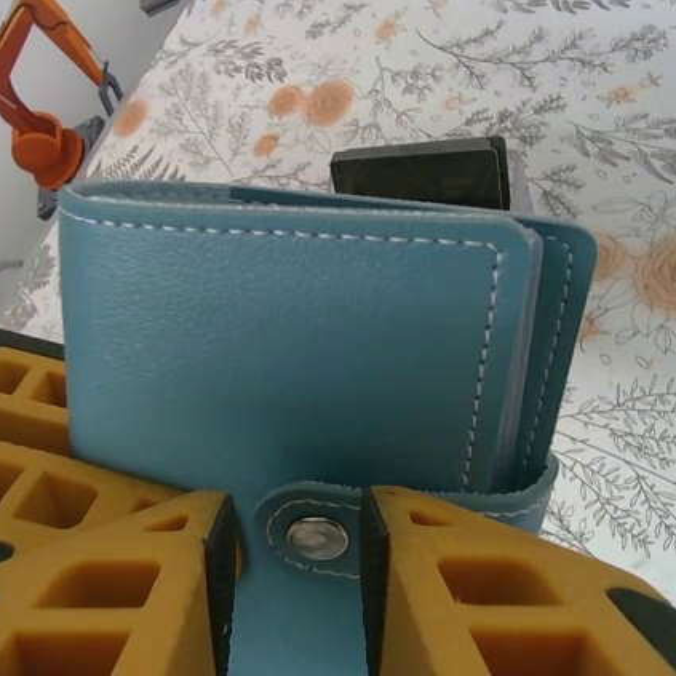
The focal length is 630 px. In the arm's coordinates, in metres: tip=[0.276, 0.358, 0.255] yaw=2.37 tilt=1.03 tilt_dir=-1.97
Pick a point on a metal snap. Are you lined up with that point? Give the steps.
Metal snap: at (318, 537)
Where the gripper would land if it went straight down: (307, 522)
Gap right in the image ≈ -0.001 m
Gap up in the image ≈ -0.001 m
Image right, in the arm's axes = (cos(yaw), sin(yaw)) = (cos(2.37), sin(2.37)) = (-0.717, 0.697)
Image up, in the arm's axes = (-sin(yaw), cos(yaw)) = (-0.697, -0.717)
Move = gap right * image right + gap up * image up = -0.001 * (-0.717, 0.697) + (-0.001) * (-0.697, -0.717) = (0.001, 0.000) m
New position = tip + move = (0.276, 0.358) + (0.001, 0.000) = (0.277, 0.358) m
Distance to move = sqrt(0.001^2 + 0.000^2) = 0.001 m
Lined up (within 0.02 m)? 0.001 < 0.02, so yes
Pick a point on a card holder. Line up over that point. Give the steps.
Card holder: at (277, 341)
Where the gripper would land if it went straight down: (307, 522)
Gap right in the image ≈ 0.005 m, ignoring height (the point only appears left of the landing spot because of the viewpoint)
Gap up in the image ≈ 0.022 m
Image right, in the arm's axes = (cos(yaw), sin(yaw)) = (cos(2.37), sin(2.37)) = (-0.717, 0.697)
Image up, in the arm's axes = (-sin(yaw), cos(yaw)) = (-0.697, -0.717)
Move = gap right * image right + gap up * image up = 0.005 * (-0.717, 0.697) + 0.022 * (-0.697, -0.717) = (-0.019, -0.012) m
New position = tip + move = (0.276, 0.358) + (-0.019, -0.012) = (0.257, 0.346) m
Distance to move = sqrt((-0.019)^2 + (-0.012)^2) = 0.022 m
Already lined up (within 0.02 m)? 0.022 >= 0.02, so no
